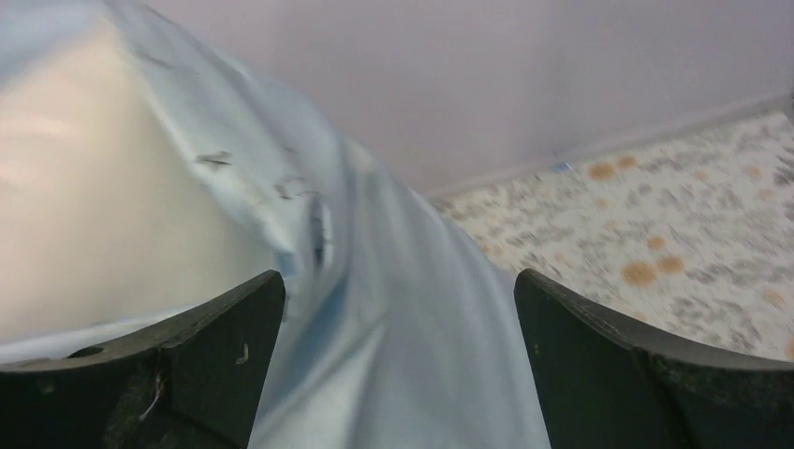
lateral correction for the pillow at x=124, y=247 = Left 13.0 centimetres.
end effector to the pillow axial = 3.3 centimetres.
